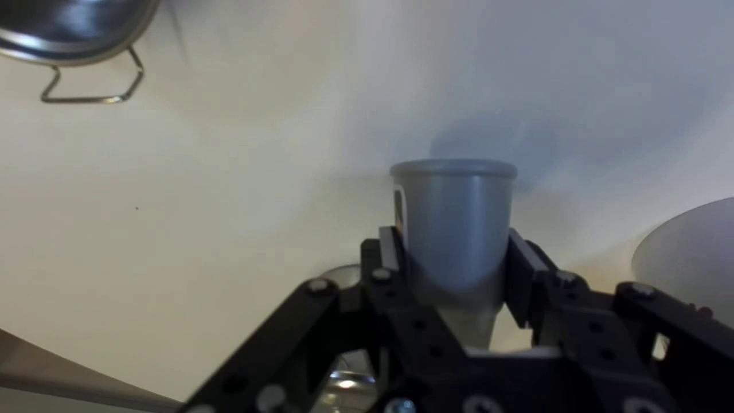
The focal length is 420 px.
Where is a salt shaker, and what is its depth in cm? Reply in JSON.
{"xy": [459, 217], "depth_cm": 13.8}
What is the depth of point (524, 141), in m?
0.17
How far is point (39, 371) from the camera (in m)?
1.27
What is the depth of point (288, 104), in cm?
17.2
